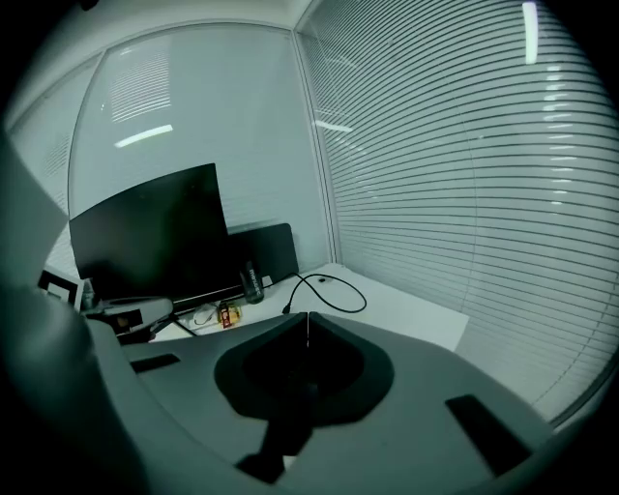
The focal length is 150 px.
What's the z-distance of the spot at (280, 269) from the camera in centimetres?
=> 57.6 centimetres
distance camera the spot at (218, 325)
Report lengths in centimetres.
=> 35.6 centimetres
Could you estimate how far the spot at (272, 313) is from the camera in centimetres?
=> 40.5 centimetres
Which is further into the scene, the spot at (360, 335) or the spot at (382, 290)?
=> the spot at (382, 290)
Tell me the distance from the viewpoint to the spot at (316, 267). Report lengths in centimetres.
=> 71.6 centimetres
